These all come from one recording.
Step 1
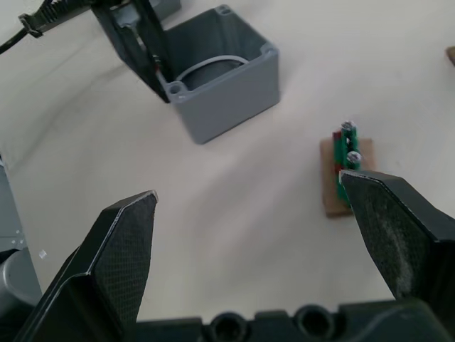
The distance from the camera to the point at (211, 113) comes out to 17.5 centimetres.
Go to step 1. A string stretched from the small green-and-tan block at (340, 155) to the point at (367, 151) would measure 2.0 centimetres.
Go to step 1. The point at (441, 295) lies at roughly 6.0 centimetres from the camera.
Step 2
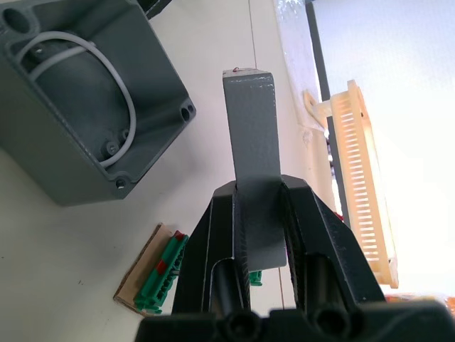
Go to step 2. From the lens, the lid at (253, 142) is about 8.8 centimetres away.
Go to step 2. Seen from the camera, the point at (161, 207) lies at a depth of 16.9 centimetres.
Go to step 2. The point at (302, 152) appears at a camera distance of 44.4 centimetres.
